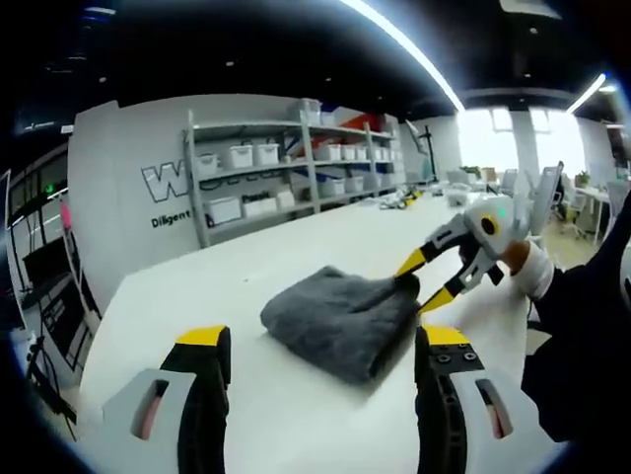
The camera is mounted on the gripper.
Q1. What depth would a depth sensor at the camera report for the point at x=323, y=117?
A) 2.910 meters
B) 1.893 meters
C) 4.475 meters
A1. A) 2.910 meters

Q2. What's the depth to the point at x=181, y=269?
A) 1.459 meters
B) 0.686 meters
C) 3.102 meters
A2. B) 0.686 meters

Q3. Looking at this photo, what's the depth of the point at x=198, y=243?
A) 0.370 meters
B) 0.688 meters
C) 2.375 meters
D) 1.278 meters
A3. C) 2.375 meters

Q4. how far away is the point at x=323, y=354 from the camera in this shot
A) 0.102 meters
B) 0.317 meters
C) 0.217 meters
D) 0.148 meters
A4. C) 0.217 meters

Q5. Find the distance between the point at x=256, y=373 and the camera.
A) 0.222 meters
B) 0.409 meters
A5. A) 0.222 meters

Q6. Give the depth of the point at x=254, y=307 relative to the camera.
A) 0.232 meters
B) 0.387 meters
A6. B) 0.387 meters

